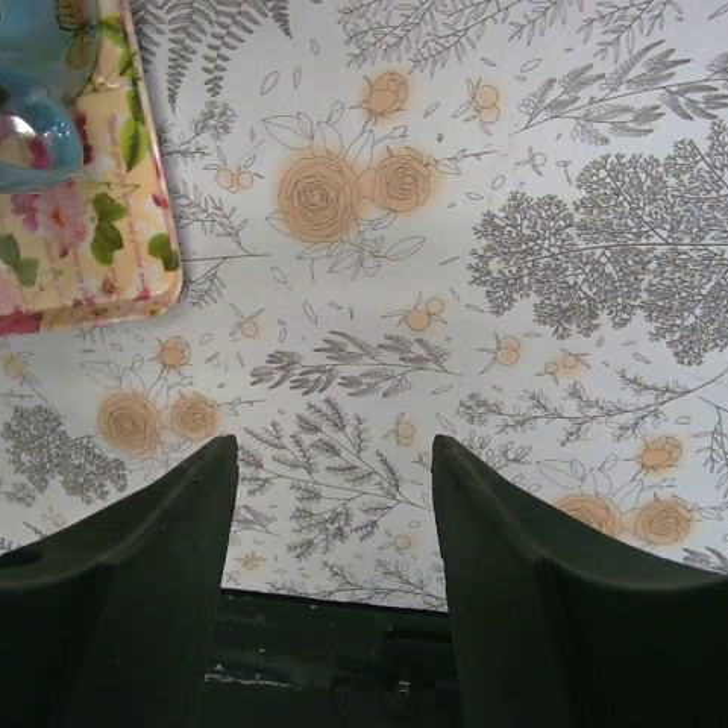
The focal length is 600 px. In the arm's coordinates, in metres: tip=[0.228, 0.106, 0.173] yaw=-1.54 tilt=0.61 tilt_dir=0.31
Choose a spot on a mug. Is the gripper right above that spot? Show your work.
Mug: pixel (37, 46)
Going straight down, the gripper lands at: (399, 318)
Gap right in the image ~ -0.137 m
Gap up in the image ~ 0.116 m
Image right, in the arm's axes = (cos(yaw), sin(yaw)) = (cos(-1.54), sin(-1.54)) = (0.031, -1.000)
Image up, in the arm's axes = (-sin(yaw), cos(yaw)) = (1.000, 0.031)
Move = gap right * image right + gap up * image up = -0.137 * (0.031, -1.000) + 0.116 * (1.000, 0.031) = (0.112, 0.141) m
Goal = tip + move = (0.228, 0.106) + (0.112, 0.141) = (0.340, 0.247) m
Length of the move = sqrt(0.112**2 + 0.141**2) = 0.180 m
Lined up (within 0.02 m)? 0.180 >= 0.02, so no
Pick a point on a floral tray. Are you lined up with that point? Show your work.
Floral tray: pixel (76, 254)
Going straight down, the gripper lands at: (399, 318)
Gap right in the image ~ -0.174 m
Gap up in the image ~ 0.029 m
Image right, in the arm's axes = (cos(yaw), sin(yaw)) = (cos(-1.54), sin(-1.54)) = (0.031, -1.000)
Image up, in the arm's axes = (-sin(yaw), cos(yaw)) = (1.000, 0.031)
Move = gap right * image right + gap up * image up = -0.174 * (0.031, -1.000) + 0.029 * (1.000, 0.031) = (0.024, 0.175) m
Goal = tip + move = (0.228, 0.106) + (0.024, 0.175) = (0.252, 0.281) m
Length of the move = sqrt(0.024**2 + 0.175**2) = 0.177 m
Lined up (within 0.02 m)? 0.177 >= 0.02, so no
